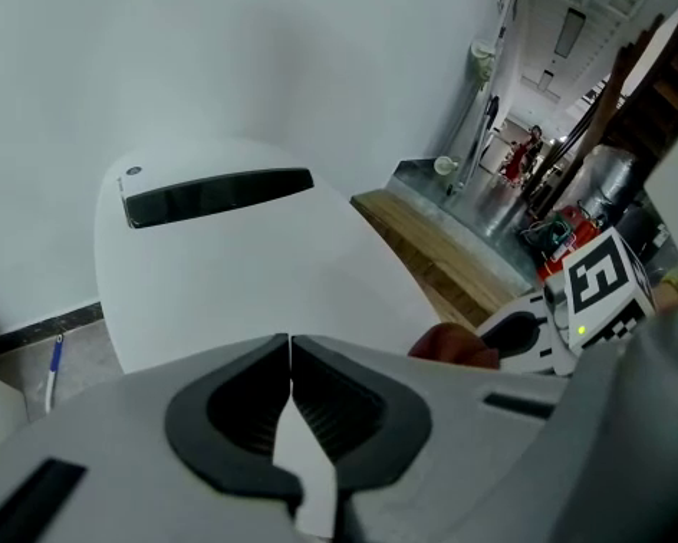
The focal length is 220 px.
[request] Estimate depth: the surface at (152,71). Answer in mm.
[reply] 174
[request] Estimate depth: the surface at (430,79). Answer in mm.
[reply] 802
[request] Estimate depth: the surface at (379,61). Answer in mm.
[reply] 519
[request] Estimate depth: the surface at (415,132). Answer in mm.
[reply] 1077
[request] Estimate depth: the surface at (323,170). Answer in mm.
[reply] 734
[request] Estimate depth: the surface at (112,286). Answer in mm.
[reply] 137
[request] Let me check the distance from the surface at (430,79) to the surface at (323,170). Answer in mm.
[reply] 759
